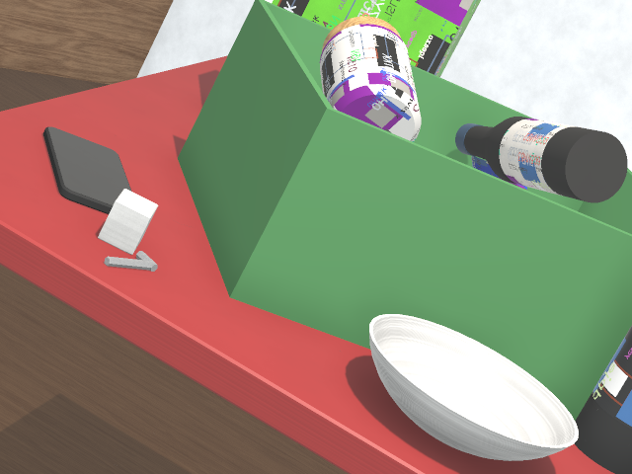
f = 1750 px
For the log: distance between the phone at 85,170 and the surface at 178,192 in cm? Return JSON.
Answer: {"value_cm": 12}
Which one is less deep in the scene, the surface at 381,438 or the phone at 85,170? Return JSON.
Answer: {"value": "surface at 381,438"}
Estimate how far from the lens the hex key at 132,263 is. Report lengths in cm. Return JSON.
Answer: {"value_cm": 132}
How far does the bowl at 467,391 lie from the point of view of this shot in cm? Return JSON.
Answer: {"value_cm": 139}
What's the distance from my viewpoint to the block at 127,221 in cm? Return JSON.
Answer: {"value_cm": 134}
Could you tell me how far apart the hex key at 132,263 and the bowl at 467,391 really are in cm? Return JSON.
Answer: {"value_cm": 29}
